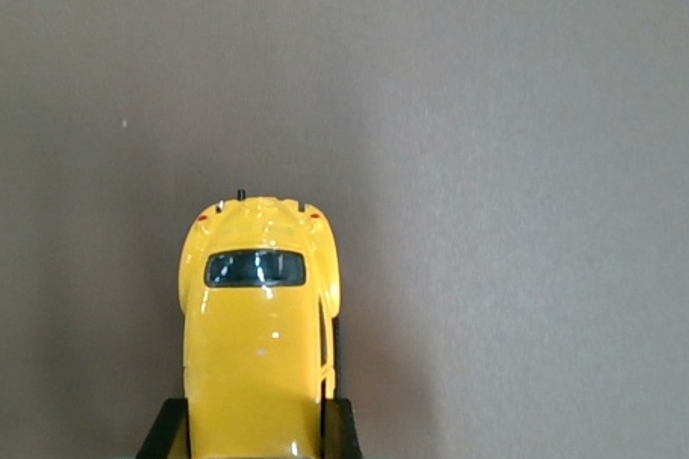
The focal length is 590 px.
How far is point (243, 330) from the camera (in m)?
0.143
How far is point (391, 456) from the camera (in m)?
0.177
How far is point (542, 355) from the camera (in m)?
0.175
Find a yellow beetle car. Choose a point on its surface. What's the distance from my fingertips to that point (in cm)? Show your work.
Where the fingertips would meet: pixel (255, 431), depth ≈ 16.4 cm
Yellow beetle car: pixel (259, 259), depth ≈ 14.6 cm
Ahead = object depth - fingertip depth = 14.6 - 16.4 = -1.8 cm
Right of the fingertips ≈ 0.2 cm
Down from the fingertips ≈ -5.0 cm
Total distance = sqrt(ahead^2 + right^2 + down^2) = sqrt((-1.8)^2 + 0.2^2 + (-5.0)^2) = 5.3 cm
